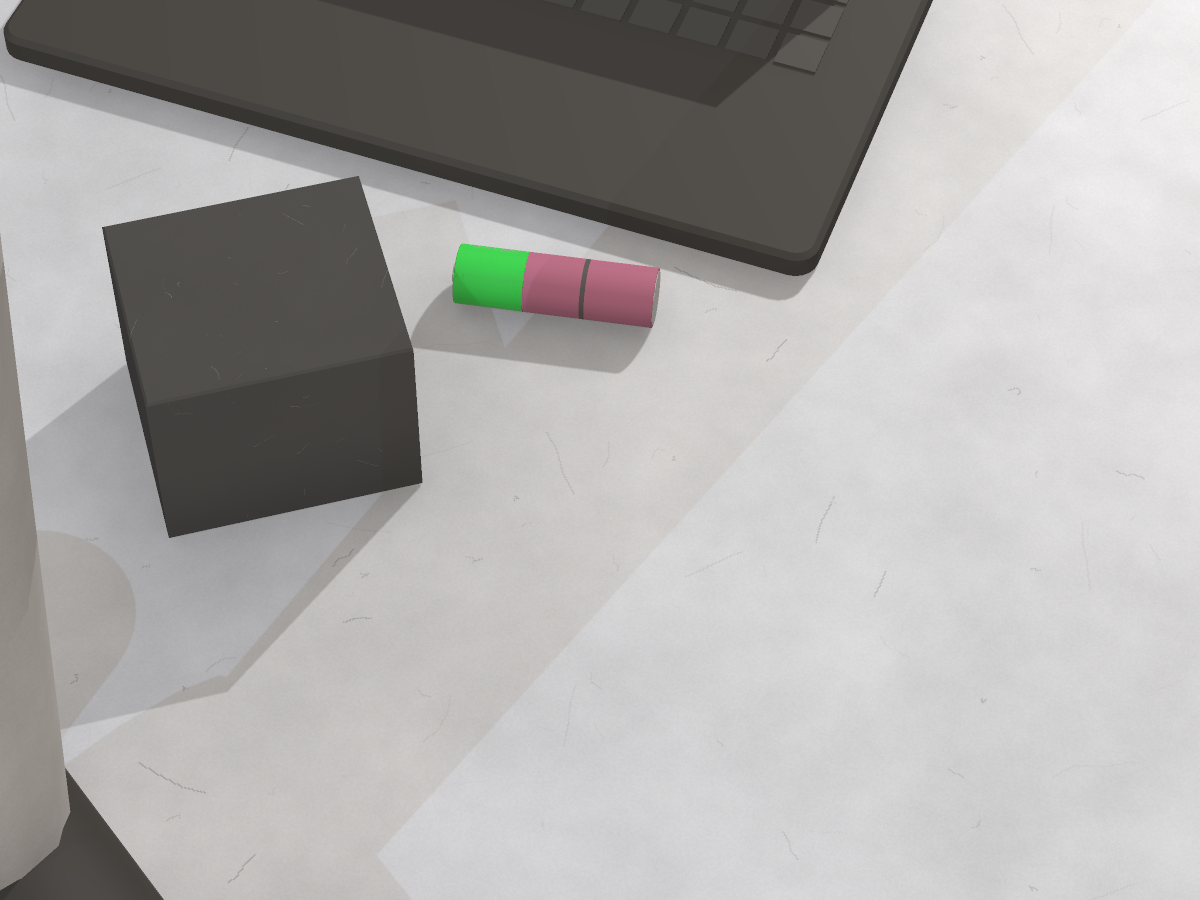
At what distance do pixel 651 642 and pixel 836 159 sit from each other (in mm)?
212

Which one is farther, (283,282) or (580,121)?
(580,121)

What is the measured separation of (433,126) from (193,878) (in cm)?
31.1

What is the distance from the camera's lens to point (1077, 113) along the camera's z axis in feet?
3.818

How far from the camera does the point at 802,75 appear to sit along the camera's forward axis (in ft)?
3.801

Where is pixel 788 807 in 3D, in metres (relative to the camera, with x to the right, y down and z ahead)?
(0.059, 0.111, 0.982)

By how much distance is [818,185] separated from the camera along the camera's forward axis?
1125 millimetres

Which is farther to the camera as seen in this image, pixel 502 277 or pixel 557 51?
pixel 557 51

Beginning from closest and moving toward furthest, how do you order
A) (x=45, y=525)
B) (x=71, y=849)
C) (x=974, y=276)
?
(x=71, y=849), (x=45, y=525), (x=974, y=276)

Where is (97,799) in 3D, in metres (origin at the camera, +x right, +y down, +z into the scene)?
(-0.156, 0.109, 0.983)

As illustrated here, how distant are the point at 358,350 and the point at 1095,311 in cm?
27.1

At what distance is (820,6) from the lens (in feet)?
3.868

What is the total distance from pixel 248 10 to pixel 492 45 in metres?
0.093

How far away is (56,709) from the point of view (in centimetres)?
76.7

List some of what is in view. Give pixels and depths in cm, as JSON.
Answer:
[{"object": "battery", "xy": [556, 285], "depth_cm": 108.8}]

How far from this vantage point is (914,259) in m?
1.120

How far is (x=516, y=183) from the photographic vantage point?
44.40 inches

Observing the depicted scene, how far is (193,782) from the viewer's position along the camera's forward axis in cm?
98.7
